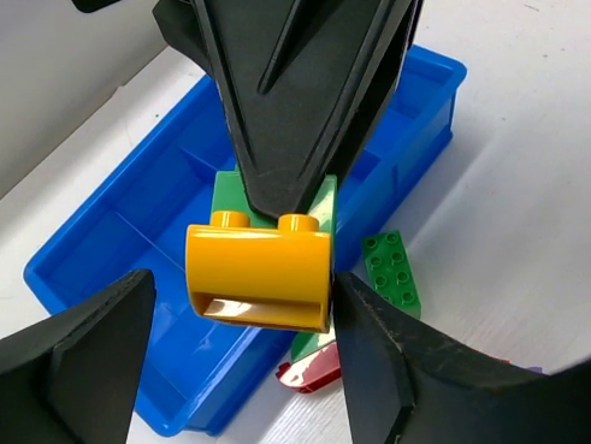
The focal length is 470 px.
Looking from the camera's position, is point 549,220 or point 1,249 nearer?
point 549,220

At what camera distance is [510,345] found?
1.171 feet

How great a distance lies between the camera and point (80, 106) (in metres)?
0.559

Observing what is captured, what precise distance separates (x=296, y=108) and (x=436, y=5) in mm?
478

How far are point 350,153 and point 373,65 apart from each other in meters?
0.041

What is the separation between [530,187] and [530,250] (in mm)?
58

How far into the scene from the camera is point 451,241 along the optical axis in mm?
402

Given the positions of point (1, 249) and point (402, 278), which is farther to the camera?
point (1, 249)

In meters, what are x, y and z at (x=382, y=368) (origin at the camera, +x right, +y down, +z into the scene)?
(0.016, 0.027, 0.089)

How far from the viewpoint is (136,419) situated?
386 mm

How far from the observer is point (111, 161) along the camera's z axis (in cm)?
52.2

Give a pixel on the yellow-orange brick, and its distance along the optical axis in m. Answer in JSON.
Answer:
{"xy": [258, 276], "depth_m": 0.105}

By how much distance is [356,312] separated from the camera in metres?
0.112

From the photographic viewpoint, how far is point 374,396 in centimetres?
9.5

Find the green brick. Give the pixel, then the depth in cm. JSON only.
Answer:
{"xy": [321, 202], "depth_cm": 11.8}

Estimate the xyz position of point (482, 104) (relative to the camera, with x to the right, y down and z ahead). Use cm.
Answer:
(17.4, -11.0, 45.6)

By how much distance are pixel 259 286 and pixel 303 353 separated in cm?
26.1

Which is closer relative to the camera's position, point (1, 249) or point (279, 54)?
point (279, 54)

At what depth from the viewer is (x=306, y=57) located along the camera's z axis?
0.407 feet
